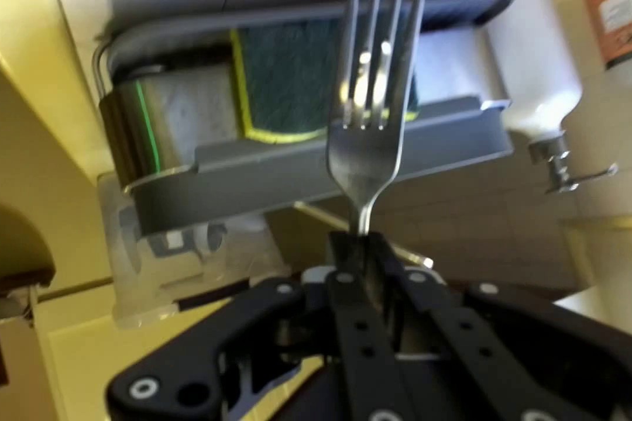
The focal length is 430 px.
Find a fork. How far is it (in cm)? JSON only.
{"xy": [367, 127], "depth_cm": 15.2}
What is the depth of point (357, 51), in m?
0.145
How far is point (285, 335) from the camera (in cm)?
12.0
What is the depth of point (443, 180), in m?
0.708
